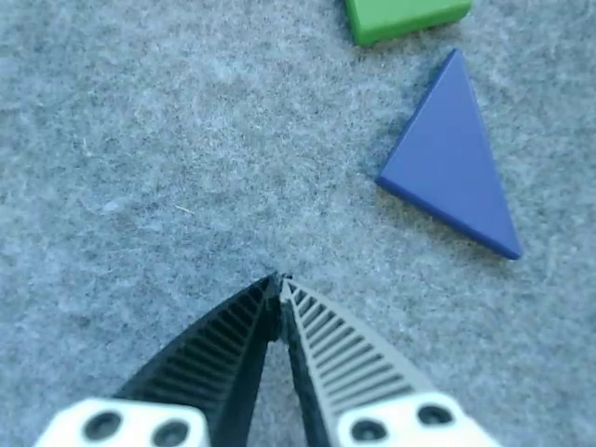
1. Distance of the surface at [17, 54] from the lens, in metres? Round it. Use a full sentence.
The camera is separated from the surface at [17, 54] by 0.14 metres.
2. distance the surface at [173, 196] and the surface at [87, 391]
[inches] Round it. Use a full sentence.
The distance from the surface at [173, 196] to the surface at [87, 391] is 3 inches.
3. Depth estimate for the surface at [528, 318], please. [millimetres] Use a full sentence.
The z-distance from the camera to the surface at [528, 318] is 126 millimetres.
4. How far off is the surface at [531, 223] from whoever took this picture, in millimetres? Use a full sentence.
The surface at [531, 223] sits 128 millimetres from the camera.
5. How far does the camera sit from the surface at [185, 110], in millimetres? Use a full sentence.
The camera sees the surface at [185, 110] at a depth of 136 millimetres.
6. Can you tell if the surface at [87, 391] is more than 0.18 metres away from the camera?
no
